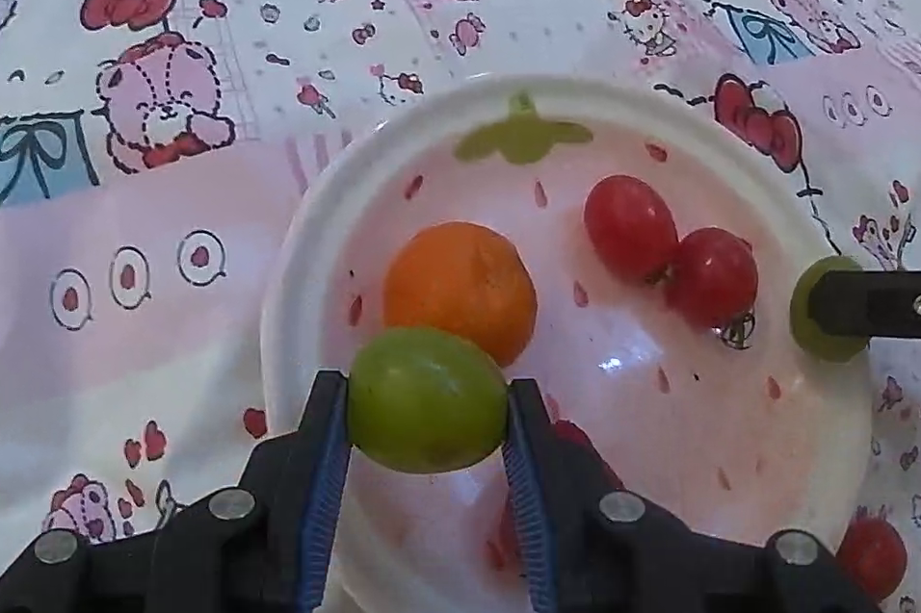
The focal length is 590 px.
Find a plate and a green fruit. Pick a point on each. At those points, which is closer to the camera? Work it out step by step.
Plate: pixel (748, 440), depth ≈ 17.3 cm
Green fruit: pixel (427, 396), depth ≈ 10.7 cm
Comparison: 10.7 < 17.3
Closer: green fruit
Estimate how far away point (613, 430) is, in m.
0.173
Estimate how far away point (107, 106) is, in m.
0.173
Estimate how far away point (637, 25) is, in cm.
23.0
